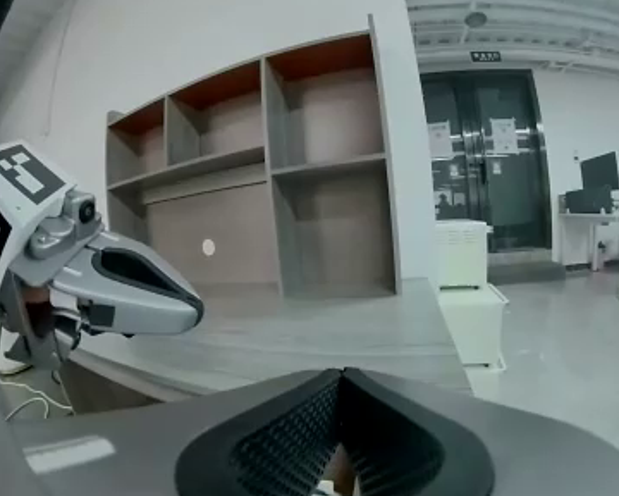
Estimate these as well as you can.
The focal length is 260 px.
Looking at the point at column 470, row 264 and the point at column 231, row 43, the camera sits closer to the point at column 231, row 43.
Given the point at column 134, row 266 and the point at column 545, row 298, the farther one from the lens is the point at column 545, row 298.
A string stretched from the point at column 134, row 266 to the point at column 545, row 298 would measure 297.4 cm.
